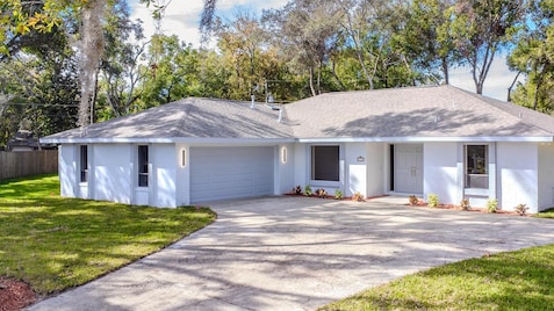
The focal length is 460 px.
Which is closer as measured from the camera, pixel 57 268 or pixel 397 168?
pixel 57 268

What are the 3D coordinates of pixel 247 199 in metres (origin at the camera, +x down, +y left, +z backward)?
(1.55, 1.01, -16.54)

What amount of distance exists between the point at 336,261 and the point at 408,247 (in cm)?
171

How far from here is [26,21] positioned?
6369 millimetres

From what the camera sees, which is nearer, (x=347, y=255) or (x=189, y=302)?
(x=189, y=302)

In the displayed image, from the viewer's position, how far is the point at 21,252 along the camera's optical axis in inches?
344

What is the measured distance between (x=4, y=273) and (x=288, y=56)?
27.9 meters

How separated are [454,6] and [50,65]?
27033 millimetres

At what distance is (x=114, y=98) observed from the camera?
33.7 meters

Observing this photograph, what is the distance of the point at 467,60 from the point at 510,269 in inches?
1084

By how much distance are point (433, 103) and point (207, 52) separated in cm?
2537

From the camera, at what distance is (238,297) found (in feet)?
19.9

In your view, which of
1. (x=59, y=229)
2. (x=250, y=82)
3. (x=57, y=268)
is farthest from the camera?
(x=250, y=82)

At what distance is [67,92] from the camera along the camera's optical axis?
35241 millimetres

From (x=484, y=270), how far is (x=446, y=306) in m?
1.78

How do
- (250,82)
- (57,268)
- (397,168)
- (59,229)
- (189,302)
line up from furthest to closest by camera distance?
(250,82) > (397,168) > (59,229) > (57,268) > (189,302)

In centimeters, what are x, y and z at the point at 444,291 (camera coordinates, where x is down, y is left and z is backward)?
(176, -216, -580)

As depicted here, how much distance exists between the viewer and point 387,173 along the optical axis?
16.9 metres

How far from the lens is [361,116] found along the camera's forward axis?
17825 mm

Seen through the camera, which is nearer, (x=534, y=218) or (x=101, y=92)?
(x=534, y=218)

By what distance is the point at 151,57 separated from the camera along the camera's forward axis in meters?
32.2

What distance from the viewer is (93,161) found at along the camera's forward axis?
17.0 meters

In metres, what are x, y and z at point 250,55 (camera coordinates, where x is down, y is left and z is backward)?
(-7.75, 2.02, -35.21)
